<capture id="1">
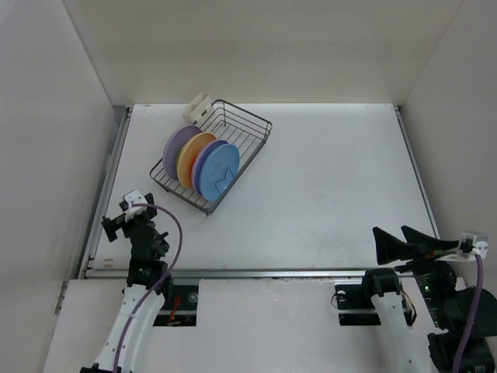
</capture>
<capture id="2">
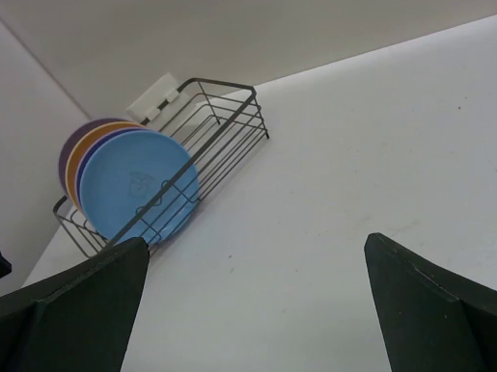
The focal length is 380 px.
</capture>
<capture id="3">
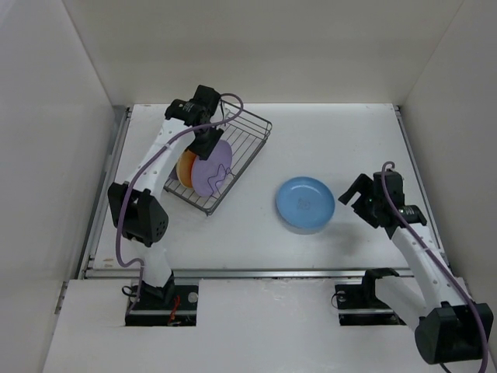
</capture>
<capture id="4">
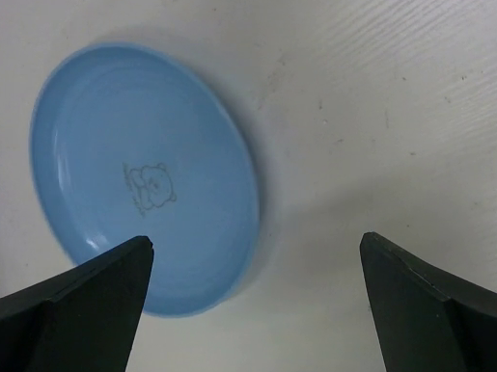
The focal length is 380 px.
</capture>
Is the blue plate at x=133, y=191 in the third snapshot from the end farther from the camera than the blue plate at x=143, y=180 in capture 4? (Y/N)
Y
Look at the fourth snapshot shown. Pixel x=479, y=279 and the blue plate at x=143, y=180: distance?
0.227m
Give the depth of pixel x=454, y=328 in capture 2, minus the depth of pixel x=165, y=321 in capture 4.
-0.256m
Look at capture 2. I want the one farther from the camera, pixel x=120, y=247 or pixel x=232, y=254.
pixel x=232, y=254
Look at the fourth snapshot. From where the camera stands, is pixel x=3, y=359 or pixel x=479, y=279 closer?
pixel x=3, y=359
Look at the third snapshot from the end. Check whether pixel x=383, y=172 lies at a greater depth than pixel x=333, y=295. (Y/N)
Y
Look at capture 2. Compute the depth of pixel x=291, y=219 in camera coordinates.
0.591m
